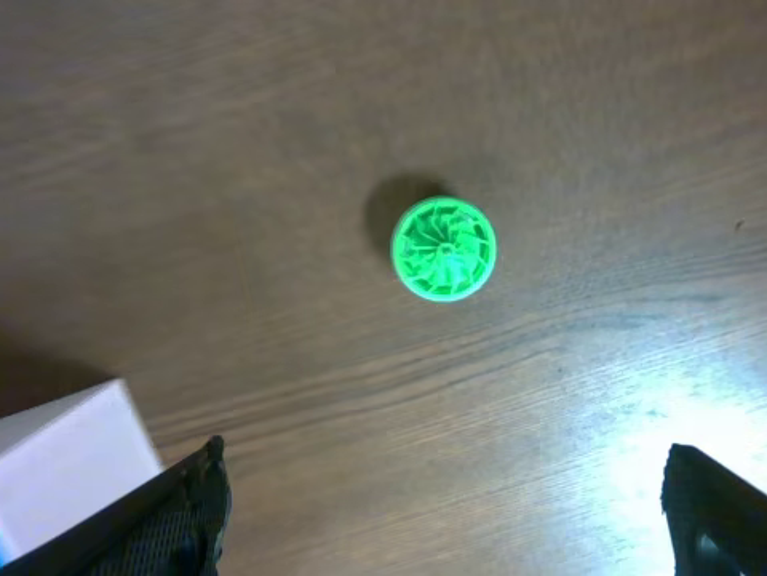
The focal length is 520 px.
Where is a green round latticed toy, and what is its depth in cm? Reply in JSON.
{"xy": [443, 240], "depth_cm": 25.5}
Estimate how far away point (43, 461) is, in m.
0.213
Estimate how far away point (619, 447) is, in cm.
30.8
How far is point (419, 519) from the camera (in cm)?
30.7
